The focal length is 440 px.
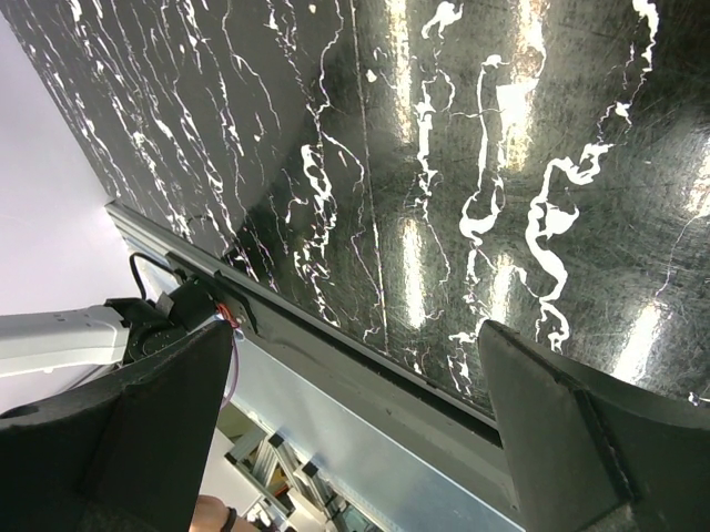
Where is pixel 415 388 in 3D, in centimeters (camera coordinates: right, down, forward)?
(5.4, 11.4, 42.2)

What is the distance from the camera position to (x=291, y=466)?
0.994 metres

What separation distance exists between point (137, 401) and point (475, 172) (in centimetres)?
19.5

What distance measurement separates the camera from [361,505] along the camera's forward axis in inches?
32.50

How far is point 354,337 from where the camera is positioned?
0.437 m

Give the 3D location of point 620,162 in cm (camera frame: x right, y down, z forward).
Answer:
(10.9, -4.5, 18.0)

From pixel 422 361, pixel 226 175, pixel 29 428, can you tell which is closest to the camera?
pixel 29 428

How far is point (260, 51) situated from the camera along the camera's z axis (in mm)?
282

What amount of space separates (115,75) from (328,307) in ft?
1.059

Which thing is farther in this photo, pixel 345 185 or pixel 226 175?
pixel 226 175

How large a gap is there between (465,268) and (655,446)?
219 millimetres

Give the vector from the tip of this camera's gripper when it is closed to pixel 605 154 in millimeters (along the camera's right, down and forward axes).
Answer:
(106, -69, 33)

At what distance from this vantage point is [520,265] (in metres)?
0.246

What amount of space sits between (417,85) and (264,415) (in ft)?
2.776

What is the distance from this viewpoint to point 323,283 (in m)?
0.412

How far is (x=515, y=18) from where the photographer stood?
174mm

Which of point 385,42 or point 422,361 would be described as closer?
point 385,42

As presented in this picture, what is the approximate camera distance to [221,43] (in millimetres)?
303

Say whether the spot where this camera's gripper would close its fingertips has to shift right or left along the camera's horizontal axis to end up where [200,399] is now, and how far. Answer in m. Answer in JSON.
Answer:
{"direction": "left", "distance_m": 0.042}

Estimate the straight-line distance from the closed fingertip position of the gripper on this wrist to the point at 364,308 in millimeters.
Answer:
243

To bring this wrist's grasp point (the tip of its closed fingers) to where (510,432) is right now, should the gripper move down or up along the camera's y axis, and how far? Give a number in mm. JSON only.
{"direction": "down", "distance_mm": 26}

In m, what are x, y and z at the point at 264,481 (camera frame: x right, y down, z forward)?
(-0.514, 1.144, 2.340)

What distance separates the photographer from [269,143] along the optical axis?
0.336 metres

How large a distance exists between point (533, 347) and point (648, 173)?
0.373ft

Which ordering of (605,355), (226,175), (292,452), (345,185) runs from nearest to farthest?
(605,355)
(345,185)
(226,175)
(292,452)

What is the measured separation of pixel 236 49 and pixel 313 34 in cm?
7.9

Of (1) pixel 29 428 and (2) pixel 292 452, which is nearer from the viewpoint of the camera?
(1) pixel 29 428
